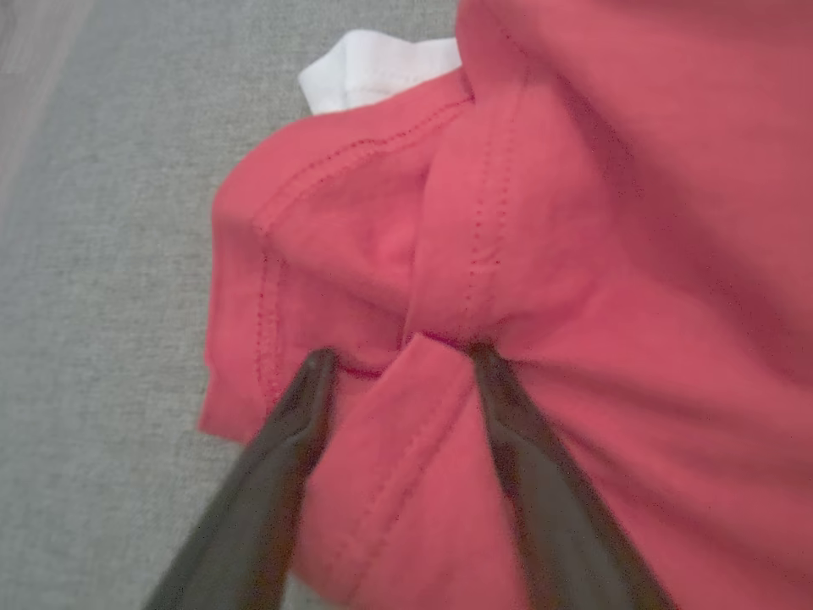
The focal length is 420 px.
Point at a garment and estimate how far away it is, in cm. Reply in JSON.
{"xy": [373, 64], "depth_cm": 10.7}
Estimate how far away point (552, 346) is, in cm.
8.8
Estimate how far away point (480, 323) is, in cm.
8.7
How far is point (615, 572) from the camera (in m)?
0.06
